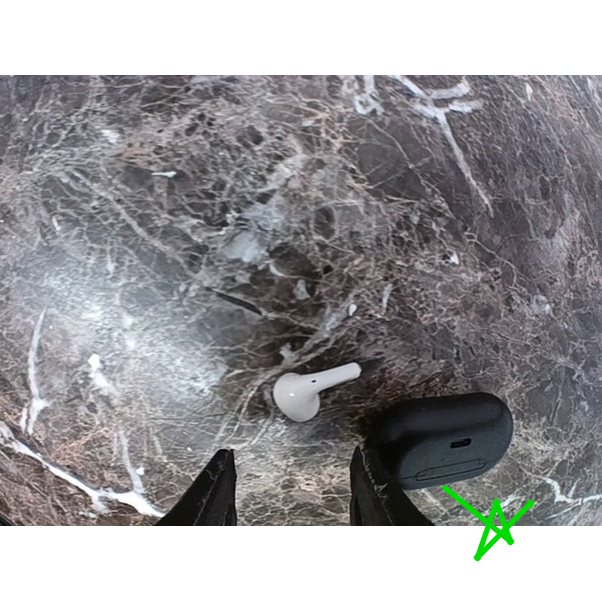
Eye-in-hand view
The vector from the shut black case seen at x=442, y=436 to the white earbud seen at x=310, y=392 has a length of 5.2 centimetres.
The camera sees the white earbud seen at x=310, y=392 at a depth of 10.5 centimetres.
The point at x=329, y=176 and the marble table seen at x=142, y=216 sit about 6.7 centimetres from each other.
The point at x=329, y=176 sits 10.5 centimetres from the camera.
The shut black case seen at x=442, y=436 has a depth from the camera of 10.1 centimetres.
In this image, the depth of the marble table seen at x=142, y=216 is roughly 10.4 centimetres.
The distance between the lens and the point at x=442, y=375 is 12.0 centimetres.
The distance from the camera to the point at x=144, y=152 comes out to 10.0 centimetres.
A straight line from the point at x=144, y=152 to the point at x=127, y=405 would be 9.8 centimetres long.
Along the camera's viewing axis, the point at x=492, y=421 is 10.3 centimetres out.
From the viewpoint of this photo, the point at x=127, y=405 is 11.6 centimetres away.
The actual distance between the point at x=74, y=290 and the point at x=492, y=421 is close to 17.0 centimetres.
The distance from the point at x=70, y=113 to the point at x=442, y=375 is 18.7 centimetres.
